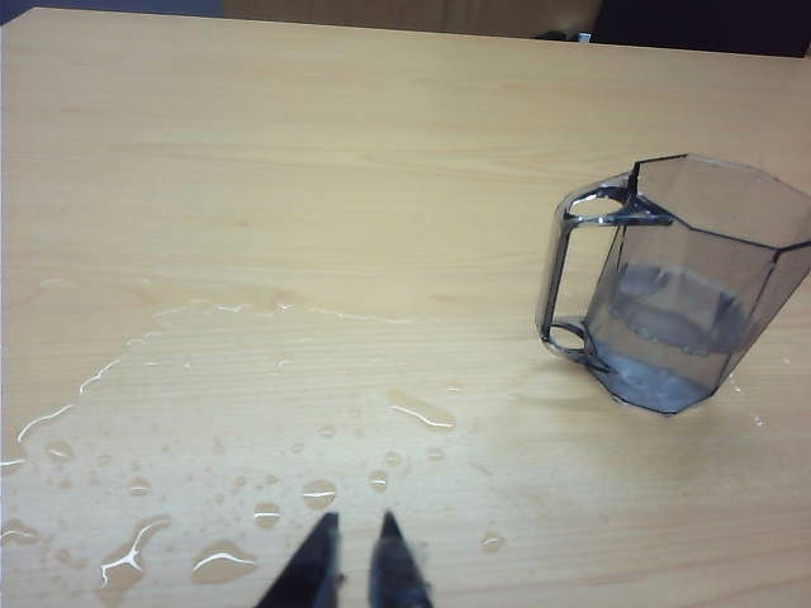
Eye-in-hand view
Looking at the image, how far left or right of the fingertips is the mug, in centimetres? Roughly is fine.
12 to the right
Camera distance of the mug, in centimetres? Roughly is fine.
24
